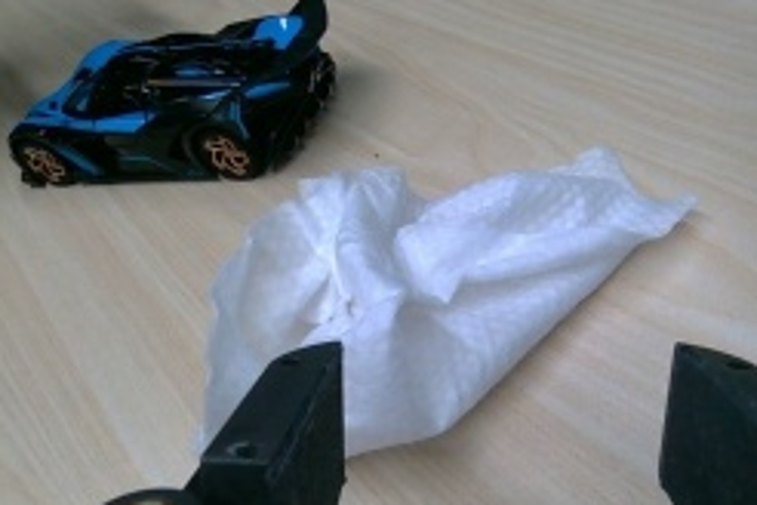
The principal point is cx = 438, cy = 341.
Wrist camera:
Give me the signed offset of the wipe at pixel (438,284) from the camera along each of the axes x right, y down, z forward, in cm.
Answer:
(0.0, -1.4, 16.3)
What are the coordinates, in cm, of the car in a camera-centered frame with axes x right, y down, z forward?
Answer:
(-9.1, -8.3, 23.4)
